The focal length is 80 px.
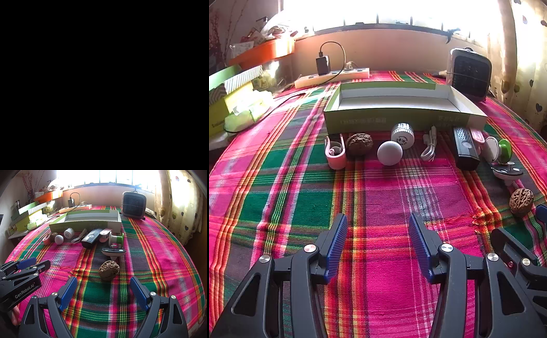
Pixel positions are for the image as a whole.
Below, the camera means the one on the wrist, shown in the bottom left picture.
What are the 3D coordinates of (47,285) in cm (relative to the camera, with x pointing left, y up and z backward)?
(9.7, -5.1, -10.9)

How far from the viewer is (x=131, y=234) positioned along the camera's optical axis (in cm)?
21.7

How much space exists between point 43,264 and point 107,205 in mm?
630

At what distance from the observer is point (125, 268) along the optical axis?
13.7 centimetres

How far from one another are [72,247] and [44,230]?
0.758ft

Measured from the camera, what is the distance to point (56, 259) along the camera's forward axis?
0.15 m

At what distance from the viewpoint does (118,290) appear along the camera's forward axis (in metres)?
0.11

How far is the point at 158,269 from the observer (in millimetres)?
130

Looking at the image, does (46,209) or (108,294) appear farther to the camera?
(46,209)

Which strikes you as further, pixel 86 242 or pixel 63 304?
pixel 86 242

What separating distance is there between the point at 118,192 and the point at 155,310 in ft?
2.44

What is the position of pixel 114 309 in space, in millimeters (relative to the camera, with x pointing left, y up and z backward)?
(-15, -70, -88)

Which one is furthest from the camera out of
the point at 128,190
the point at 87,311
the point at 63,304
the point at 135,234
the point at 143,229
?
the point at 128,190

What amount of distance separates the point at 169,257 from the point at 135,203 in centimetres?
27.0

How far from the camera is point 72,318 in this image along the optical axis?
0.251 feet

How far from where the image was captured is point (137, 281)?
0.303ft

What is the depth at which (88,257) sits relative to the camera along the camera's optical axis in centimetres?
15.6

